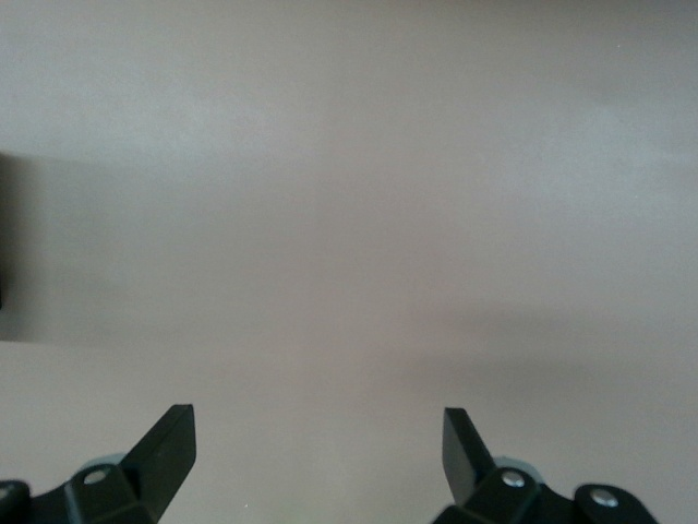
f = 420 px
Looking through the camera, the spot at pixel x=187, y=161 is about 54.8 cm away.
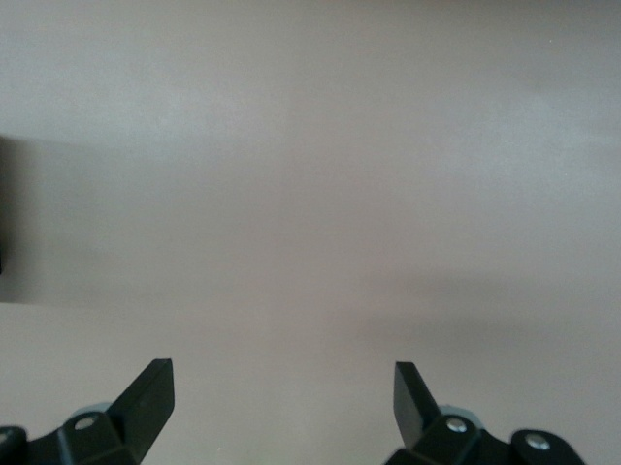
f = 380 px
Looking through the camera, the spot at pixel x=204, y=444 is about 61.6 cm away.
